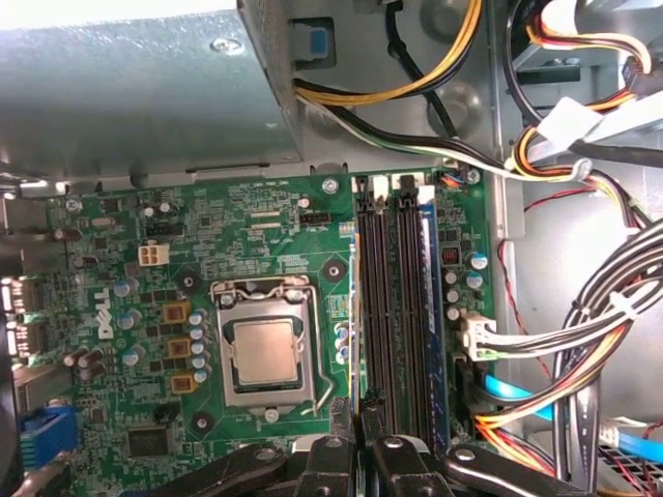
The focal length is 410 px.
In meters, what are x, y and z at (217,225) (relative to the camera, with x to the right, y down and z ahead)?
(-0.058, -0.015, 0.211)

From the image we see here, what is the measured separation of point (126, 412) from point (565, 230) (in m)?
0.26

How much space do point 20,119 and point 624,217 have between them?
0.22 m

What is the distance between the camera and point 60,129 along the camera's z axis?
129 mm

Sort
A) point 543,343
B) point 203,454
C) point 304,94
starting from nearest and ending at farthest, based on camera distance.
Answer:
point 543,343 → point 304,94 → point 203,454

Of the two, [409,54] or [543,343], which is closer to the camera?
[543,343]

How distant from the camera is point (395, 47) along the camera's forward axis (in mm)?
214

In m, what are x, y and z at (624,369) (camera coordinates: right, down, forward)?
(0.171, 0.067, 0.236)

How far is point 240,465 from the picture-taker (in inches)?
3.73

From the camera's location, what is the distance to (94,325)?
0.700 ft

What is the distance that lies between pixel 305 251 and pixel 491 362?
0.366ft

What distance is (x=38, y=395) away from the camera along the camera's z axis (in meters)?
0.19

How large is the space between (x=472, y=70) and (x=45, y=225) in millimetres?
237

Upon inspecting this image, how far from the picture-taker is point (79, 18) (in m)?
0.07

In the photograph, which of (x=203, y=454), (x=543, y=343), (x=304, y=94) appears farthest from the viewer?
(x=203, y=454)

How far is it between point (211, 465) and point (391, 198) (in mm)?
143

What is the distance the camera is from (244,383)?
209mm

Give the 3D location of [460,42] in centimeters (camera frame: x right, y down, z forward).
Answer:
(5.0, -8.1, 15.6)

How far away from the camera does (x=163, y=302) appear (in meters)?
0.21

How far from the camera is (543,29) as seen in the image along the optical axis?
6.26 inches

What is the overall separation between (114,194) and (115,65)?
141 mm

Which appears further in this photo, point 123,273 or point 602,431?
point 123,273

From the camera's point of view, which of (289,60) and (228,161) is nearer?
(289,60)
